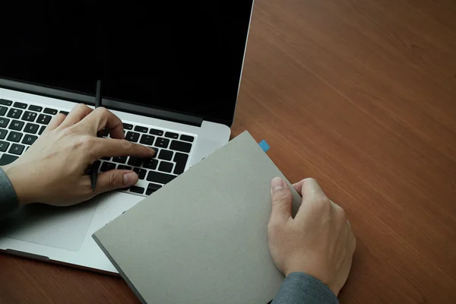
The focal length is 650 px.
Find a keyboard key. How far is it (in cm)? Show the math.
Pixel: (159, 177)
Edges: (147, 176), (175, 178)
Apparent span = √((175 − 147)² + (178 − 176)²) = 28 px
Actual span ≈ 3.5 cm
Depth = focal length × actual span / apparent span = 650 × 3.5 / 28 = 81.2 cm
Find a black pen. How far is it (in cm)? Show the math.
Pixel: (93, 165)
Edges: (93, 190), (99, 80)
Apparent span = √((99 − 93)² + (190 − 80)²) = 110 px
Actual span ≈ 13.6 cm
Depth = focal length × actual span / apparent span = 650 × 13.6 / 110 = 80.4 cm
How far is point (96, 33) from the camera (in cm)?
84.3
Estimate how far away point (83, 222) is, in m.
0.80
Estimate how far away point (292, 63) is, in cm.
99.2
